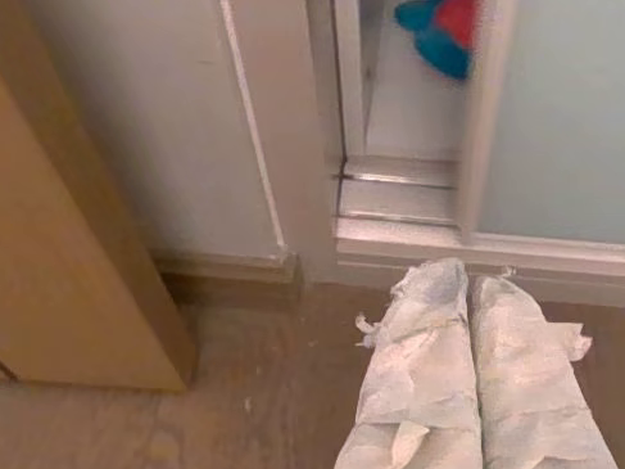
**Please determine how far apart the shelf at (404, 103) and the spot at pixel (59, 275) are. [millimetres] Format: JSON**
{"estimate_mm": 377}

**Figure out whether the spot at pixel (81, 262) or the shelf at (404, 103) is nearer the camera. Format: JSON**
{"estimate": "spot at pixel (81, 262)"}

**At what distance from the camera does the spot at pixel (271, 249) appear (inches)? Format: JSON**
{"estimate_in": 28.8}

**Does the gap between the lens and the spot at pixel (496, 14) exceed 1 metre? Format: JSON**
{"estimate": false}

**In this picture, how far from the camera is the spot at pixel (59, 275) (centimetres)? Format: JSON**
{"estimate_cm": 55.7}

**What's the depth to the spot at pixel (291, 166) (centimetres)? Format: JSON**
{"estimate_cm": 63.6}

